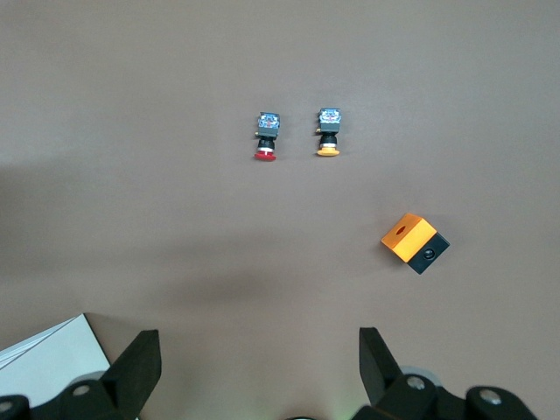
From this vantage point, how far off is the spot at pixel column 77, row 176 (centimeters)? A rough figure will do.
62 cm
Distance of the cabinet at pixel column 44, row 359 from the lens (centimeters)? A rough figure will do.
52 cm
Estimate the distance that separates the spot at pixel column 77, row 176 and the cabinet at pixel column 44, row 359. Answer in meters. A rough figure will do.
0.31 m
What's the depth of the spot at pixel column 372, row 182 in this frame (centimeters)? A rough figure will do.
61 cm
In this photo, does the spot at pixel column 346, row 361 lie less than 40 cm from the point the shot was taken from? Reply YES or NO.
NO
